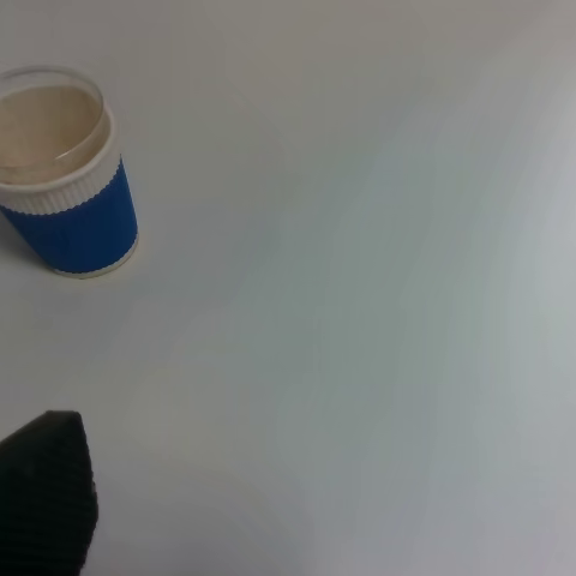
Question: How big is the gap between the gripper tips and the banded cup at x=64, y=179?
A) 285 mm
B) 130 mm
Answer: A) 285 mm

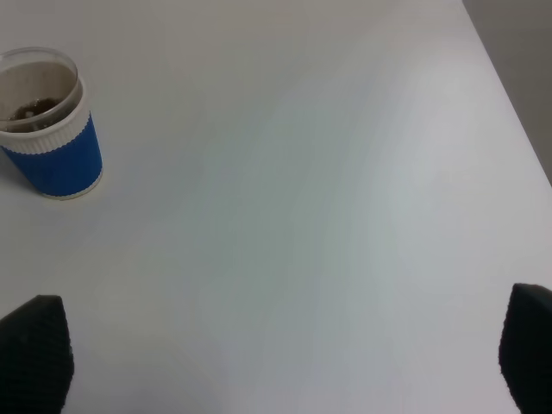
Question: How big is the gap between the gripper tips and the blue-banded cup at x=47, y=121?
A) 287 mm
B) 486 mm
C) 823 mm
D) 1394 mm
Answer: A) 287 mm

